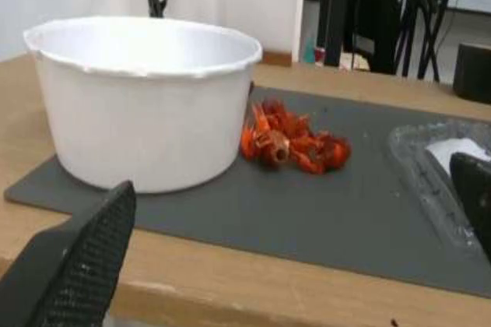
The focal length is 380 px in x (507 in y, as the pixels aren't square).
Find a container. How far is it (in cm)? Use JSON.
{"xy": [146, 95], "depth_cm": 29.1}
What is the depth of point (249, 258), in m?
0.280
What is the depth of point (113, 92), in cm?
28.8
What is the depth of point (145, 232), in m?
0.293
